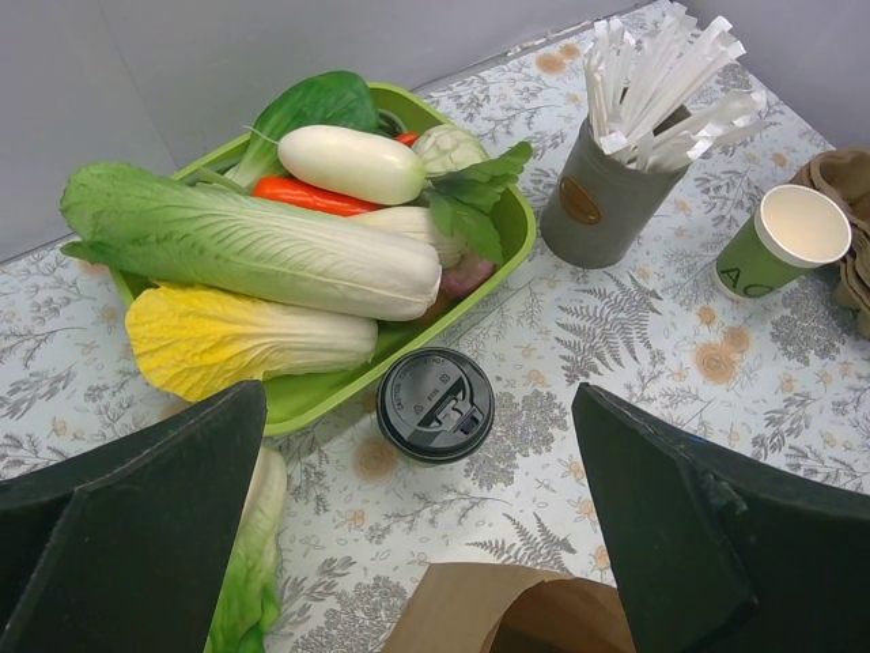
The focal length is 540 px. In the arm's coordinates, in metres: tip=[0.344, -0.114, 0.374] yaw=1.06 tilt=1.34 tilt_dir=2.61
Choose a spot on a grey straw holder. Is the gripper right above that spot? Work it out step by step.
Grey straw holder: pixel (602, 203)
Going straight down, the gripper lands at: (388, 533)
Offset right in the picture: about 0.187 m
Offset up in the picture: about 0.281 m
Picture right, in the arm's axes = (cos(yaw), sin(yaw)) = (cos(1.06), sin(1.06)) = (0.489, 0.872)
Picture up, in the arm's axes = (-sin(yaw), cos(yaw)) = (-0.872, 0.489)
Move = offset right * picture right + offset up * picture up = 0.187 * (0.489, 0.872) + 0.281 * (-0.872, 0.489) = (-0.154, 0.300) m
Target = tip + move = (0.344, -0.114) + (-0.154, 0.300) = (0.190, 0.186) m
Length of the move = sqrt((-0.154)^2 + 0.300^2) = 0.337 m
Lined up (within 0.02 m)? 0.337 >= 0.02, so no
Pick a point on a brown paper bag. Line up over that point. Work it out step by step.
Brown paper bag: pixel (494, 599)
Going straight down, the gripper lands at: (388, 533)
Offset right in the picture: about 0.033 m
Offset up in the picture: about -0.051 m
Picture right, in the arm's axes = (cos(yaw), sin(yaw)) = (cos(1.06), sin(1.06)) = (0.489, 0.872)
Picture up, in the arm's axes = (-sin(yaw), cos(yaw)) = (-0.872, 0.489)
Move = offset right * picture right + offset up * picture up = 0.033 * (0.489, 0.872) + (-0.051) * (-0.872, 0.489) = (0.061, 0.004) m
Target = tip + move = (0.344, -0.114) + (0.061, 0.004) = (0.405, -0.110) m
Length of the move = sqrt(0.061^2 + 0.004^2) = 0.061 m
Lined up already (within 0.02 m)? 0.061 >= 0.02, so no
